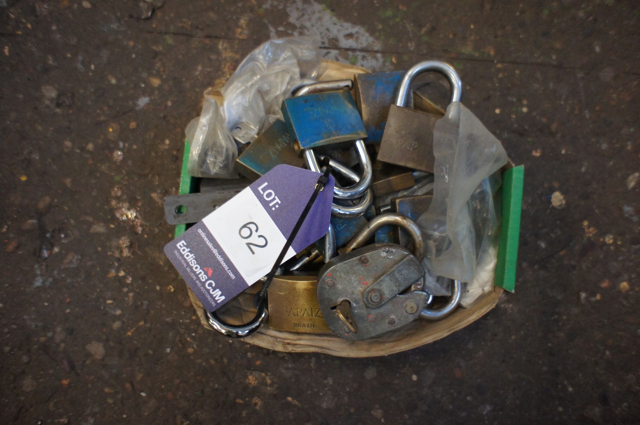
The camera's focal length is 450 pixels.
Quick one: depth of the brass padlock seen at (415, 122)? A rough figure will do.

30 centimetres

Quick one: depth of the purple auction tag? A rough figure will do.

27 centimetres

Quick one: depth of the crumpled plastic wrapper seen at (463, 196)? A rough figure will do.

30 centimetres

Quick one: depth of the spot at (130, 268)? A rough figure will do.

38 centimetres

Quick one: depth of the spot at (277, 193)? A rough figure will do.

27 centimetres

